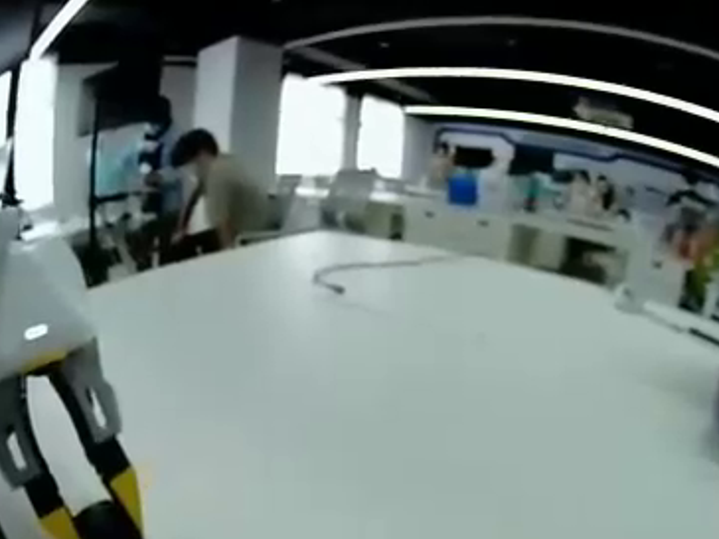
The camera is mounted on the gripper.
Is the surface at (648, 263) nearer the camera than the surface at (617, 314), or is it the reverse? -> the surface at (617, 314)
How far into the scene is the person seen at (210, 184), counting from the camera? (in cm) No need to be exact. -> 215 cm
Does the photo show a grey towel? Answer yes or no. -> no
